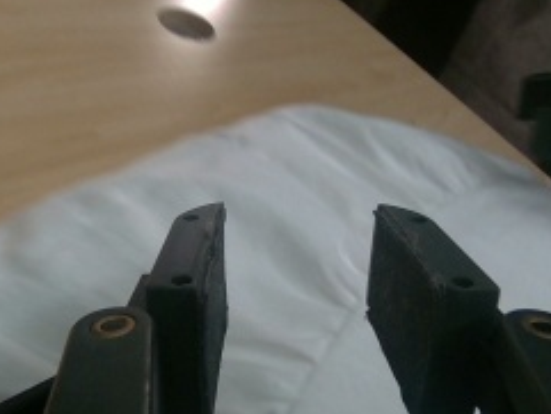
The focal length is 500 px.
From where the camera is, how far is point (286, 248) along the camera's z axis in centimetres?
27.9

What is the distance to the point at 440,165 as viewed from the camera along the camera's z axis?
1.301ft

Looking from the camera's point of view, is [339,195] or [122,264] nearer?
[122,264]

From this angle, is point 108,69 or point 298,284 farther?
point 108,69

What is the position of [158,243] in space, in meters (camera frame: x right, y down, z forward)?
(-0.059, 0.019, 0.249)

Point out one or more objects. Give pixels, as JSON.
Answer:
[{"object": "white quilt", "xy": [113, 300]}]

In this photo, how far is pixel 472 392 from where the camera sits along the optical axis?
7.9cm

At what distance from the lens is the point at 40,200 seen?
24.6 centimetres

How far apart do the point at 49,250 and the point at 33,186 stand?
4.4cm

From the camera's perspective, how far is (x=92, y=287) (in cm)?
22.0

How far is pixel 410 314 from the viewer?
0.085 meters

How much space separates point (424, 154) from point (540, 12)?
100.4 centimetres

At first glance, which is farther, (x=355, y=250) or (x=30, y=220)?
(x=355, y=250)

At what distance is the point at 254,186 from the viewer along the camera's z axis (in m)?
0.305

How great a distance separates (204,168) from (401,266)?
22.3 cm

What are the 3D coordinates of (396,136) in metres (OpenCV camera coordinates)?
(0.096, -0.056, 0.404)

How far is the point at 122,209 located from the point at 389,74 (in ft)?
1.153

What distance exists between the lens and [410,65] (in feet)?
1.806
